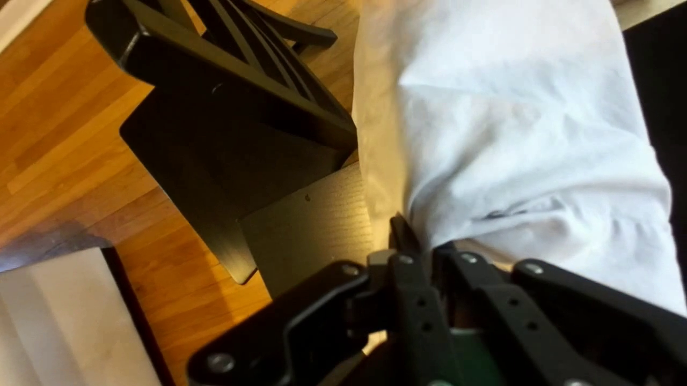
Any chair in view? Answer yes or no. Yes.
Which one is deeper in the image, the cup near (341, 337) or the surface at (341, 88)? Not in this picture.
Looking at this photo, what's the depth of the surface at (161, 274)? 1.70 m.
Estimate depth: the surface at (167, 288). 1.71 m.
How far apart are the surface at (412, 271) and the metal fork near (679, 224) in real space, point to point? No metal fork in this image.
